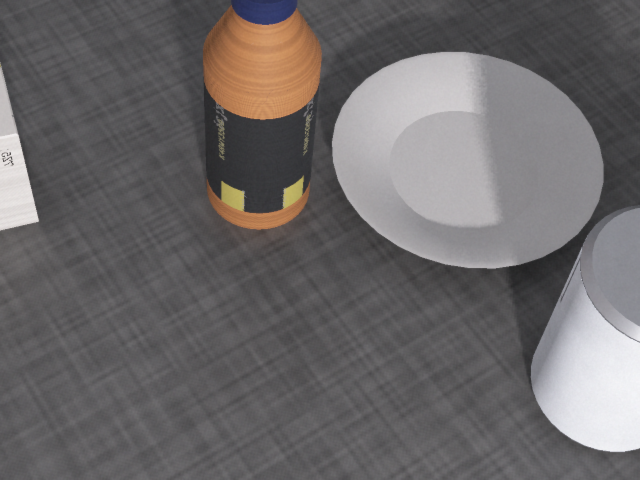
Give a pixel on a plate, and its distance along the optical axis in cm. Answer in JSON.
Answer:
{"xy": [467, 160], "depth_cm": 66.4}

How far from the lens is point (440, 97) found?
2.241 ft

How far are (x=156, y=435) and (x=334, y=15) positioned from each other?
0.294 m

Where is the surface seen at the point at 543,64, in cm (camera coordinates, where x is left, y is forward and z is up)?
(-13.5, 71.3, 10.6)

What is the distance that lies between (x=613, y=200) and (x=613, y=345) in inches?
7.02

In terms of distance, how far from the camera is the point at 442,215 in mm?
642

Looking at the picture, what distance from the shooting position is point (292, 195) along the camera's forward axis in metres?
0.619

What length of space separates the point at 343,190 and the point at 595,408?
17.7 cm

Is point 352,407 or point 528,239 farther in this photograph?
point 528,239

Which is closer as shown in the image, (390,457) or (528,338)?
(390,457)

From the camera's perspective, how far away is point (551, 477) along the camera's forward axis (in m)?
0.565

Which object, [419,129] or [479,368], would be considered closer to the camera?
[479,368]

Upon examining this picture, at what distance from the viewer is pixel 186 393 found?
0.578 m

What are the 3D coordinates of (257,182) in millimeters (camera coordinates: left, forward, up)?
(32, 599, 29)

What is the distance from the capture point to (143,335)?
594 mm

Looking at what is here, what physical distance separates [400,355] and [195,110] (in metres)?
0.191

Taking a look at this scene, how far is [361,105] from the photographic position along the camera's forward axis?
66.6 cm

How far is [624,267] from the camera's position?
0.502 metres
